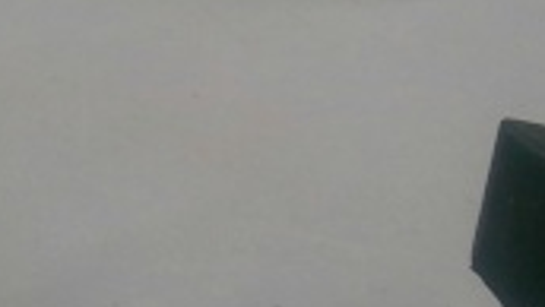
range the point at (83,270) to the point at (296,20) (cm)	15
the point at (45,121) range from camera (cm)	21
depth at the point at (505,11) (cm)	31
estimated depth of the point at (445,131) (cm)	24
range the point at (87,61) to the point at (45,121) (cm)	4
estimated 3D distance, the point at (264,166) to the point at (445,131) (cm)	6
